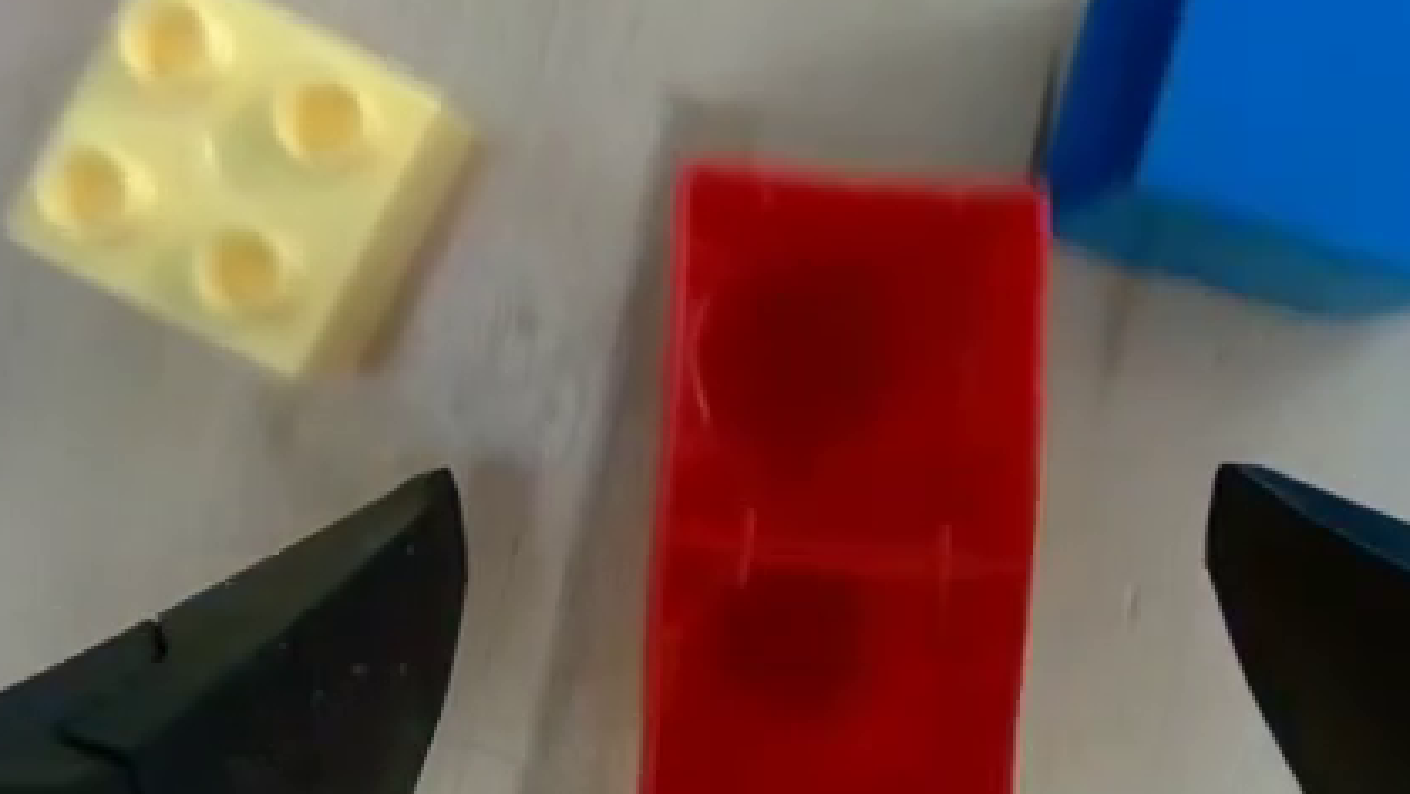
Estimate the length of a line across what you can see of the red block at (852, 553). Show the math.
Actual size ≈ 3.1 cm
Opposite edges: (654, 539), (1030, 566)
Size in the image = √((1030 - 654)² + (566 - 539)²) = 377 px
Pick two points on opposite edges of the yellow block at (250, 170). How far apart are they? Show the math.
Actual size ≈ 3.2 cm
Opposite edges: (172, 324), (323, 27)
Size in the image = √((323 - 172)² + (324 - 27)²) = 333 px
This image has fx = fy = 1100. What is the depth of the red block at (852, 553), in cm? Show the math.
Depth = focal length × actual size / size in the image = 1100 × 3.1 / 377 = 9.0 cm
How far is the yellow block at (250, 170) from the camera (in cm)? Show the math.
Depth = focal length × actual size / size in the image = 1100 × 3.2 / 333 = 10.6 cm
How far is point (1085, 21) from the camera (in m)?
0.129
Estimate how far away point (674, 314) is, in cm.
9.1
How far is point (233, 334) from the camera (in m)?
0.105
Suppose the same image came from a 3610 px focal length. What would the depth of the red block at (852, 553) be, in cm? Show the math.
Depth = focal length × actual size / size in the image = 3610 × 3.1 / 377 = 29.7 cm
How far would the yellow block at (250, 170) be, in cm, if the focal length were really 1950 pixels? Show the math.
Depth = focal length × actual size / size in the image = 1950 × 3.2 / 333 = 18.7 cm
